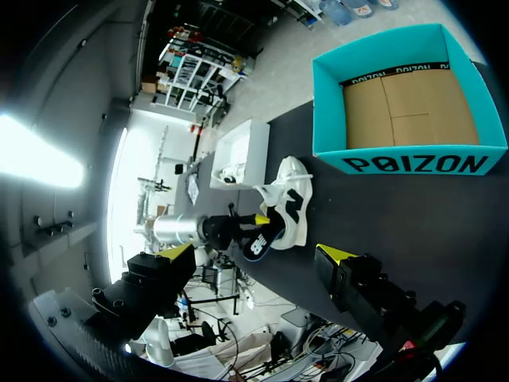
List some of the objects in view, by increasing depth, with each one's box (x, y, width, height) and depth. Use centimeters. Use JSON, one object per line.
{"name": "white sneaker", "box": [254, 156, 59, 94], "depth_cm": 46.5}
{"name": "white box", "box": [210, 119, 60, 71], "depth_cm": 85.2}
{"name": "white shelf rack", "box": [164, 53, 79, 63], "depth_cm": 277.1}

